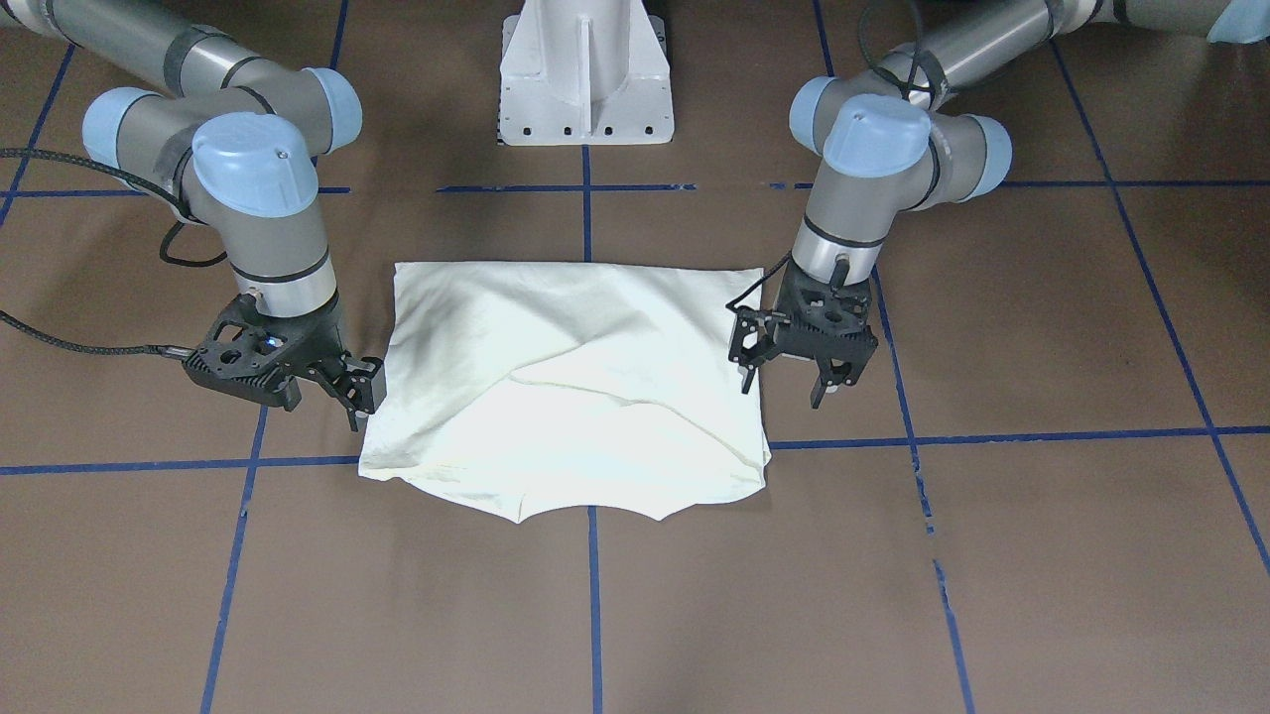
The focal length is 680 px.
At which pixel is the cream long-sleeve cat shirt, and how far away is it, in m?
(520, 391), 0.831 m
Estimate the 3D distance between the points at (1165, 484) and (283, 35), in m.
1.417
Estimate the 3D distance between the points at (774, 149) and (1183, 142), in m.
0.660
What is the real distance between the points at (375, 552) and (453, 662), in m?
0.152
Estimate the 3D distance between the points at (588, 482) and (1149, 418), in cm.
72.6
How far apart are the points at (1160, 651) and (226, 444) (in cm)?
109.8
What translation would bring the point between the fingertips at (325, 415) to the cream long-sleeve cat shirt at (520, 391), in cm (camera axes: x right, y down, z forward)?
19.0, -2.1, 10.0
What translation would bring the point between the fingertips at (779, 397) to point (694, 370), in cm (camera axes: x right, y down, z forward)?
-8.7, -2.9, 9.6
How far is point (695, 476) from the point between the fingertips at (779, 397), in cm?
13.9
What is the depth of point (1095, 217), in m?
1.019
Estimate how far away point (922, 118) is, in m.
0.541
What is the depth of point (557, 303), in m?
0.904
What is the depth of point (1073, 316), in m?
0.948
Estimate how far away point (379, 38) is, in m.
1.105
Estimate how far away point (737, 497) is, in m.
0.811
